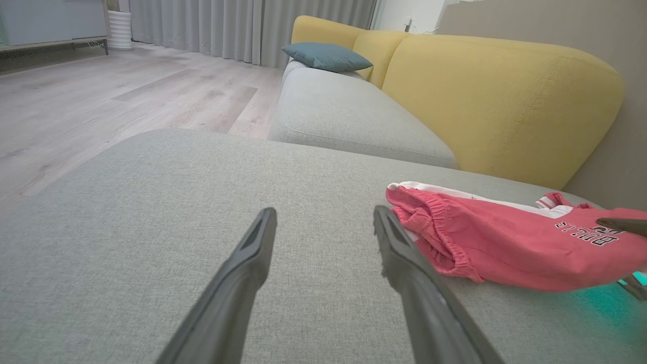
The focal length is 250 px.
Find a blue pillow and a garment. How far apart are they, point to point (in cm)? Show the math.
Blue pillow: pixel (326, 55), depth: about 159.5 cm
Garment: pixel (505, 253), depth: about 23.1 cm
Difference across the image: about 96.1 cm
Depth difference = 159.5 - 23.1 = 136.4 cm
Distance = sqrt(difference across the image^2 + depth difference^2) = sqrt(96.1^2 + 136.4^2) = 166.9 cm
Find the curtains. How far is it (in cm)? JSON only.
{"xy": [243, 25], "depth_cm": 315.4}
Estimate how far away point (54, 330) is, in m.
0.15
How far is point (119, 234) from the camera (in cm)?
22.0
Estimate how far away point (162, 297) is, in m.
0.18
